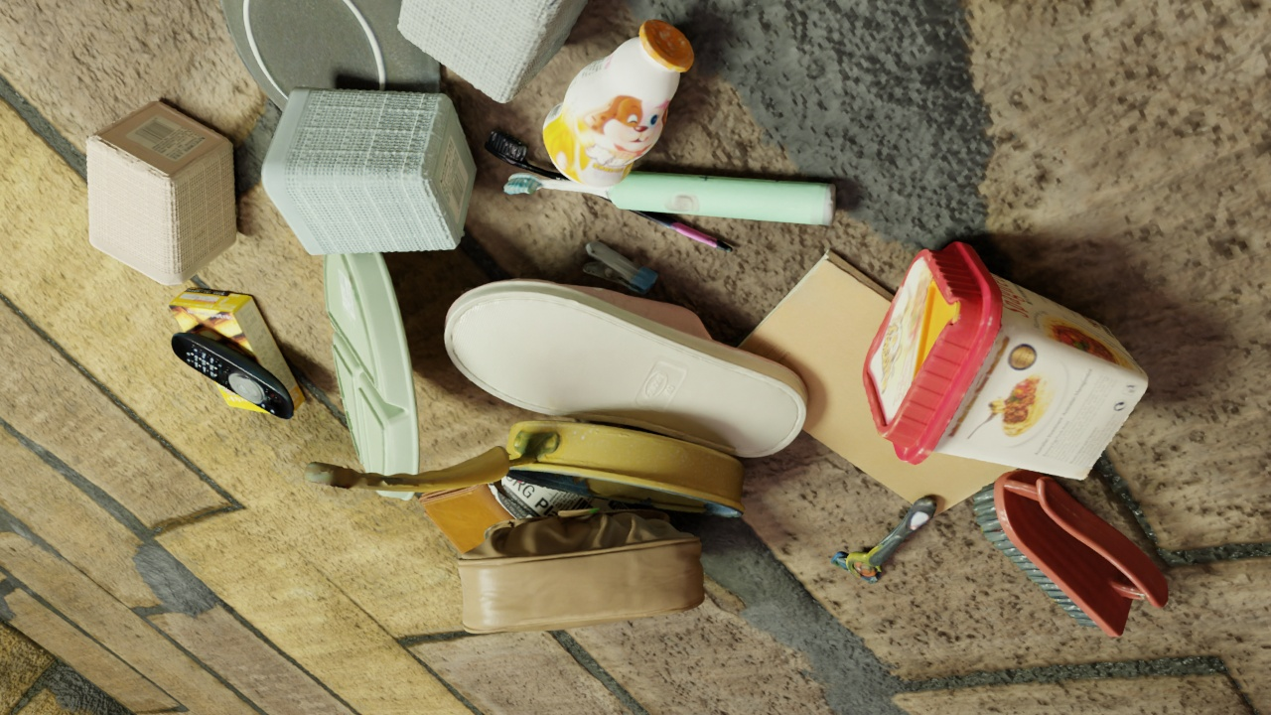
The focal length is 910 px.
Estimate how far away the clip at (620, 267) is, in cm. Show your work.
Opposite edges: (584, 247), (655, 282)
True span parallel to the image plane ≈ 5.8 cm
Apparent span = √((655 - 584)² + (282 - 247)²) = 79 px
Depth = focal length · true span / apparent span = 910 · 5.8 / 79 = 66.8 cm
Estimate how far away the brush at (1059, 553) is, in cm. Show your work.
Opposite edges: (1012, 471), (1161, 607)
True span parallel to the image plane ≈ 14.3 cm
Apparent span = √((1161 - 1012)² + (607 - 471)²) = 202 px
Depth = focal length · true span / apparent span = 910 · 14.3 / 202 = 64.4 cm
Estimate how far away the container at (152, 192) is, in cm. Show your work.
Opposite edges: (161, 102), (161, 284)
True span parallel to the image plane ≈ 15.1 cm
Apparent span = 284 - 102 = 182 px
Depth = focal length · true span / apparent span = 910 · 15.1 / 182 = 75.5 cm
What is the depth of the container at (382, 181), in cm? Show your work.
Opposite edges: (262, 170), (476, 170)
True span parallel to the image plane ≈ 14.7 cm
Apparent span = 476 - 262 = 214 px
Depth = focal length · true span / apparent span = 910 · 14.7 / 214 = 62.5 cm
